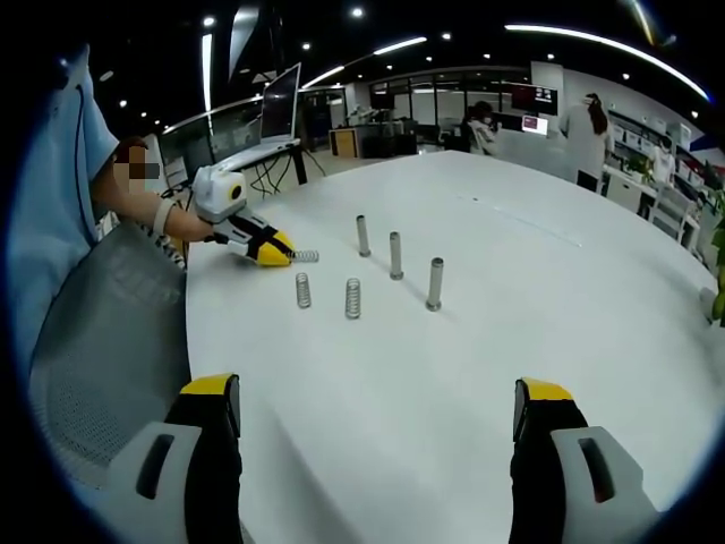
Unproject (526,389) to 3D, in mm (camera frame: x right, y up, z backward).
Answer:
(71, -52, -85)

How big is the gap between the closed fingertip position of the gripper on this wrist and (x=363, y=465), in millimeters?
71

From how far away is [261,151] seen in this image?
57.2 centimetres

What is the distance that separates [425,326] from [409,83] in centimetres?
602.6

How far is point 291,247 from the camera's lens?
345mm

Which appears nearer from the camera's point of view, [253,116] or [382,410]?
[382,410]

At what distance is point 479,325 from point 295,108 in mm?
652

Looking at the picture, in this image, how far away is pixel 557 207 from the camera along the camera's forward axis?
1.469 feet

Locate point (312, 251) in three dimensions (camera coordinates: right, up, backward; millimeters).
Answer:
(-90, 39, -350)

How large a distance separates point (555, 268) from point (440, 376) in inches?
9.74

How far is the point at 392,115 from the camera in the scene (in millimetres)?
4393

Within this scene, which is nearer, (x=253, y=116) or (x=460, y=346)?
(x=460, y=346)

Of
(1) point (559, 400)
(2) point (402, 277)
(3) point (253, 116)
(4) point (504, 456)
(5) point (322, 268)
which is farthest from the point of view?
(3) point (253, 116)

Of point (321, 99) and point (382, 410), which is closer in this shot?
point (382, 410)

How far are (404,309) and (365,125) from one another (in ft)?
16.399

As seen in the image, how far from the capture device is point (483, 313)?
23.2 cm

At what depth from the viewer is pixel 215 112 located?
3.674 metres

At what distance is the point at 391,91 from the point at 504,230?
5.866 meters

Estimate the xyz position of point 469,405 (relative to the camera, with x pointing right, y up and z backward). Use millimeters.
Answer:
(76, -101, -158)

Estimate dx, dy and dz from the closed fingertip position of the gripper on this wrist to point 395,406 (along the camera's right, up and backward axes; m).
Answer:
(0.015, -0.039, -0.041)

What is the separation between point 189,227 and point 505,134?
129.0cm

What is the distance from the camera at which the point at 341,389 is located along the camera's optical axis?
0.183 m

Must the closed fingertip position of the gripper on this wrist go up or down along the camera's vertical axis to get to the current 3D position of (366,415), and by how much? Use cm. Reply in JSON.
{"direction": "down", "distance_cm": 4.5}

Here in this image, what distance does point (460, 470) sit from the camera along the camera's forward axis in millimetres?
117

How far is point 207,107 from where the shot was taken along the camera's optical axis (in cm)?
349.2

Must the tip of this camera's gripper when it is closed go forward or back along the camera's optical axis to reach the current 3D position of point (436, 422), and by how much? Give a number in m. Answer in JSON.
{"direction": "forward", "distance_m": 0.026}

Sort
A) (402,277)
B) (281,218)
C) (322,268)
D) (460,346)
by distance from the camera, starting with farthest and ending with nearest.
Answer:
1. (281,218)
2. (322,268)
3. (402,277)
4. (460,346)
